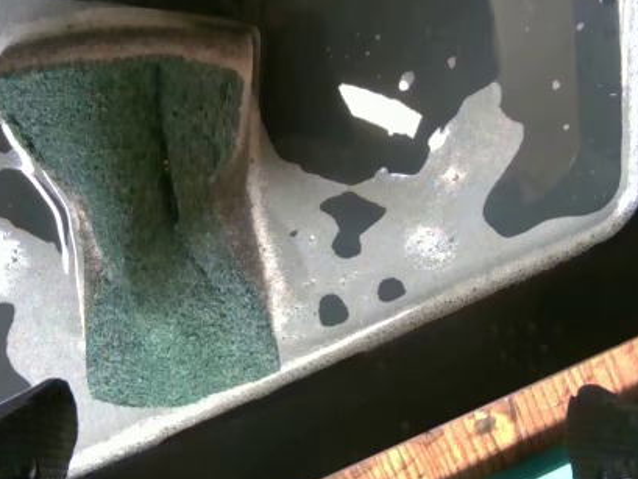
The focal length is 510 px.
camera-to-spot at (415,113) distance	13.8 centimeters
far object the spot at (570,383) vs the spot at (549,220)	The spot at (570,383)
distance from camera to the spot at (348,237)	15.6 centimeters
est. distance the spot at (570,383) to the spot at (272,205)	17.6 centimeters
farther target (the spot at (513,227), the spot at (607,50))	The spot at (513,227)
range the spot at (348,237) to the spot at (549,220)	7.1 centimeters
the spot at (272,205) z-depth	14.4 centimeters
